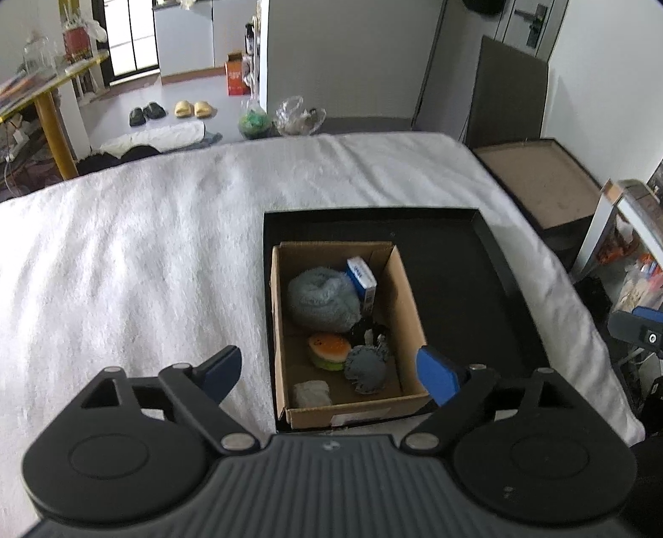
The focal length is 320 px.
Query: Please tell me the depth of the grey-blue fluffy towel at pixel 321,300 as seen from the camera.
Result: It's roughly 34.6 centimetres from the lens.
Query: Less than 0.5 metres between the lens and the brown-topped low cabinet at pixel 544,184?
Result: no
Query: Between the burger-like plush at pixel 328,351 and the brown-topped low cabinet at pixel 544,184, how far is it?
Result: Roughly 78.8 centimetres in a straight line.
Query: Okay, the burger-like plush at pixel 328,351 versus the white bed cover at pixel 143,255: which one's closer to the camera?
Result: Closer: the burger-like plush
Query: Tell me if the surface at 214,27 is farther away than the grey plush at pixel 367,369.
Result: yes
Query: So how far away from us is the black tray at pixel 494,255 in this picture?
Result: Roughly 51.7 centimetres from the viewpoint.
